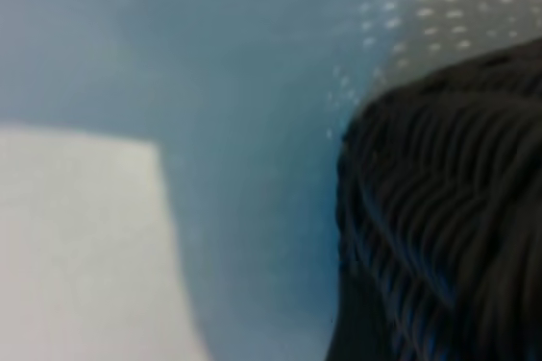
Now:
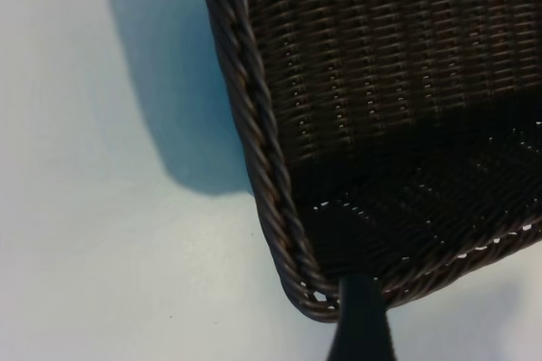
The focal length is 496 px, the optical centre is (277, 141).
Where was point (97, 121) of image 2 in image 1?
[108, 355]
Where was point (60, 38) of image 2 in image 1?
[51, 257]
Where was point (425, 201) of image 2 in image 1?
out of view
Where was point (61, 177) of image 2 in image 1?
out of view
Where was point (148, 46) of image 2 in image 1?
[203, 241]
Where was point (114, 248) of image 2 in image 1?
out of view
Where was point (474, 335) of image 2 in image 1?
out of view
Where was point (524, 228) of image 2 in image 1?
out of view
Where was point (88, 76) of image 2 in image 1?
[99, 300]
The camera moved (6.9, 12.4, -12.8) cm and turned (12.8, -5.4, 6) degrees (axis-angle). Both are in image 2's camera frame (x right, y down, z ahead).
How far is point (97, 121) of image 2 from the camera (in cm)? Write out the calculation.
In image 1: (108, 355)
Lens distortion: small
Without the rotation = (108, 355) rotated by (-12.8, 5.4, -6) degrees = (171, 511)
Disparity in y = 511 - 121 = 390 px
Pixels from centre = 511 - 141 = 370 px
Depth = (focal length × move down - pixels from centre × move ahead) / disparity = (496 × 12.4 - 370 × (-12.8)) / 390 = (6150.4 - (-4736)) / 390 = 10886.4 / 390 = 27.9 cm
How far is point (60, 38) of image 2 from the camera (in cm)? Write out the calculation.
In image 1: (51, 257)
Lens distortion: small
Without the rotation = (51, 257) rotated by (-12.8, 5.4, -6) degrees = (108, 398)
Disparity in y = 398 - 38 = 360 px
Pixels from centre = 398 - 141 = 257 px
Depth = (focal length × move down - pixels from centre × move ahead) / disparity = (496 × 12.4 - 257 × (-12.8)) / 360 = (6150.4 - (-3289.6)) / 360 = 9440 / 360 = 26.2 cm
